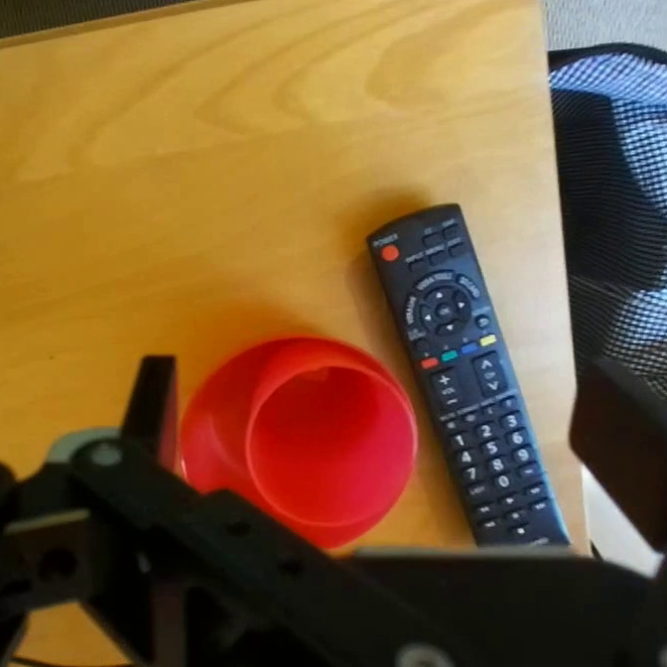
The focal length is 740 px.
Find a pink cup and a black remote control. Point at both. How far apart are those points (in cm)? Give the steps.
Pink cup: at (335, 445), depth ≈ 36.7 cm
Black remote control: at (461, 374), depth ≈ 38.6 cm
Difference across the image ≈ 7.7 cm
Depth difference = 38.6 - 36.7 = 1.9 cm
Total distance = sqrt(difference across the image^2 + depth difference^2) = sqrt(7.7^2 + 1.9^2) = 7.9 cm
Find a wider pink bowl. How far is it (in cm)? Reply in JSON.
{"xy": [214, 436], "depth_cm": 36.5}
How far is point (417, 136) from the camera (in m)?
0.384
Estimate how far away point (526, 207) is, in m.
0.393
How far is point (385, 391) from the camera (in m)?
0.341
